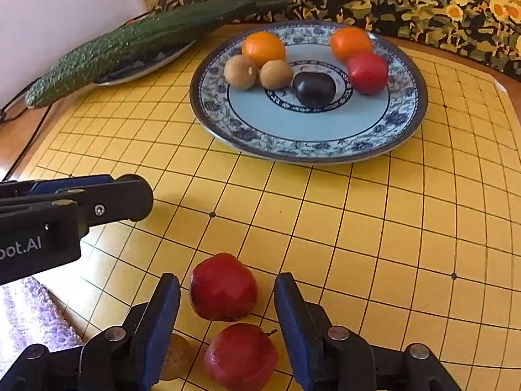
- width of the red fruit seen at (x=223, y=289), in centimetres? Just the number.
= 2.9
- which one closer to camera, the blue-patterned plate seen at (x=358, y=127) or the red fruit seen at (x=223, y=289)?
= red fruit
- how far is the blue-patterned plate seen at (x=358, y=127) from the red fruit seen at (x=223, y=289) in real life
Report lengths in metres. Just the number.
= 0.130
